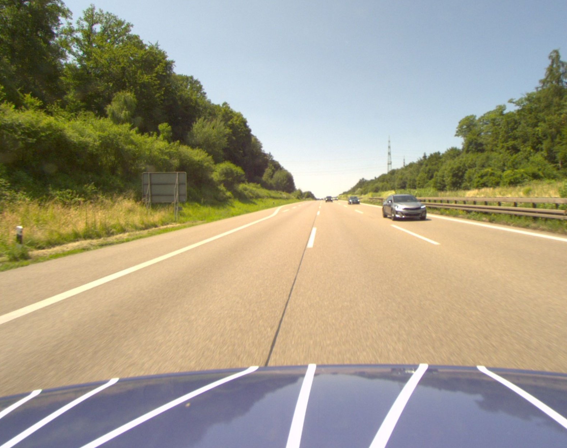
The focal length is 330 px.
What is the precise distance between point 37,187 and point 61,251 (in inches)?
285

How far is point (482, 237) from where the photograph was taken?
35.7 ft

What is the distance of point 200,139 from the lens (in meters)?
62.2

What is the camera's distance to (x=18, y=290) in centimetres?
714

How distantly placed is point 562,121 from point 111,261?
8722 cm

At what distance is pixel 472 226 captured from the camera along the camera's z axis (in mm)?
14456

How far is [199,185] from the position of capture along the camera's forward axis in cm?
4256

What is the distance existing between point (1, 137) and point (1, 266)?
12.6 meters

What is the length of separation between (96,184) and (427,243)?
2101 cm

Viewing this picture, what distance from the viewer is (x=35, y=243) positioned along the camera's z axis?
12.2 m

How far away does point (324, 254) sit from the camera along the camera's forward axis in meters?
9.42

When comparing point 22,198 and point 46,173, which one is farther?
point 46,173

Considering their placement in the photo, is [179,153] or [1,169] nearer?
[1,169]

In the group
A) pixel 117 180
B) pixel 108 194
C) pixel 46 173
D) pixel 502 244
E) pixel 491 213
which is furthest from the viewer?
pixel 117 180

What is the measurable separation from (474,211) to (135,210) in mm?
20246

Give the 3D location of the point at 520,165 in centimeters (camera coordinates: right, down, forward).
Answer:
(5174, -1275, 6625)

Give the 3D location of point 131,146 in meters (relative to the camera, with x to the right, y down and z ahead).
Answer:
(-11.96, -6.27, 27.11)

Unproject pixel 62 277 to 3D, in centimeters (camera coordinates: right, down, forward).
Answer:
(-501, 118, 816)

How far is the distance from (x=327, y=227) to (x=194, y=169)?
28.0 metres

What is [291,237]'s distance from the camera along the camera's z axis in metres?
13.3

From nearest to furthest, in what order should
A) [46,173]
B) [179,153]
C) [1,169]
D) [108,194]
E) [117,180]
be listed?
[1,169], [46,173], [108,194], [117,180], [179,153]

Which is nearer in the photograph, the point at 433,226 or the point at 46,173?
the point at 433,226

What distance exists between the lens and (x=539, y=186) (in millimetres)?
52755
